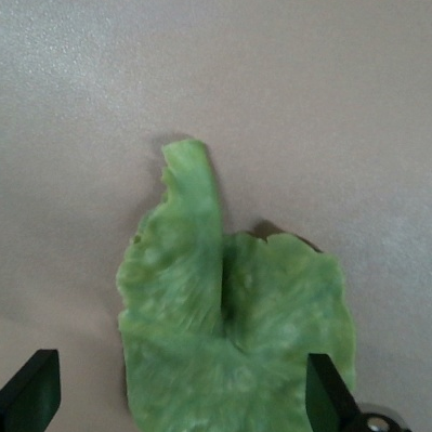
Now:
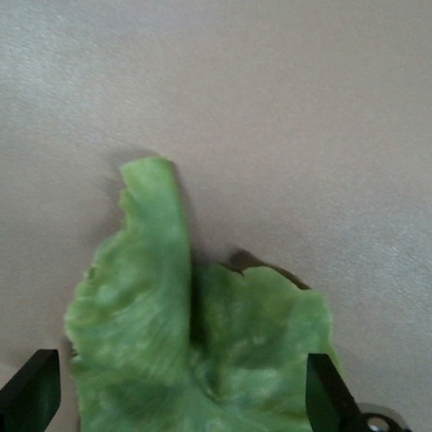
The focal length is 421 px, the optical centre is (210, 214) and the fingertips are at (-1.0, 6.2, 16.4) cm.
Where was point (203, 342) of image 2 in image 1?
[233, 299]
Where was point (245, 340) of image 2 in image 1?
[268, 298]
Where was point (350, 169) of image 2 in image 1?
[360, 149]
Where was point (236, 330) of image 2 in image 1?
[261, 289]
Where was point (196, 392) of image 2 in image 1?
[226, 343]
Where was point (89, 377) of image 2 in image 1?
[134, 329]
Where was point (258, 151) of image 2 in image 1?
[279, 133]
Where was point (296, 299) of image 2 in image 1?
[312, 262]
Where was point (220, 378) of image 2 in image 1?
[246, 331]
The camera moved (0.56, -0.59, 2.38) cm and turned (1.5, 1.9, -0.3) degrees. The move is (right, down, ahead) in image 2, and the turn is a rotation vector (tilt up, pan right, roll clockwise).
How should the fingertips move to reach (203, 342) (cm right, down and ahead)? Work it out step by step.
Match in image 1: (233, 299)
Lens distortion: small
With the camera's turn undone = (233, 299) rotated by (-1.5, -1.9, 0.3) degrees = (219, 311)
Disparity in y = 311 - 342 = -31 px
Pixels from centre = 311 - 214 = 97 px
Depth = (focal length * move down - pixels from centre * move ahead) / disparity = (421 * (-0.59) - 97 * 2.38) / (-31) = (-248.39 - 230.86) / (-31) = -479.25 / (-31) = 15.5 cm
Right of the camera = (x - centre x) * depth / focal length = (203 - 210) * 15.5 / 421 = -0.3 cm
Down from the camera = (y - centre y) * depth / focal length = (342 - 214) * 15.5 / 421 = 4.7 cm
Offset = (right, down, depth) - fingertips = (-0.3, 4.7, 15.5) - (-1.0, 6.2, 16.4) = (0.7, -1.5, -0.9) cm
If I closed now, would that point be between the fingertips? maybe
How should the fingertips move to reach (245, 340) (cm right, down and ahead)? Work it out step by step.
Match in image 1: (268, 298)
Lens distortion: small
With the camera's turn undone = (268, 298) rotated by (-1.5, -1.9, 0.3) degrees = (254, 309)
Disparity in y = 309 - 340 = -31 px
Pixels from centre = 309 - 214 = 95 px
Depth = (focal length * move down - pixels from centre * move ahead) / disparity = (421 * (-0.59) - 95 * 2.38) / (-31) = (-248.39 - 226.1) / (-31) = -474.49 / (-31) = 15.3 cm
Right of the camera = (x - centre x) * depth / focal length = (245 - 210) * 15.3 / 421 = 1.3 cm
Down from the camera = (y - centre y) * depth / focal length = (340 - 214) * 15.3 / 421 = 4.6 cm
Offset = (right, down, depth) - fingertips = (1.3, 4.6, 15.3) - (-1.0, 6.2, 16.4) = (2.3, -1.6, -1.1) cm
If I closed now, would that point be between the fingertips? maybe
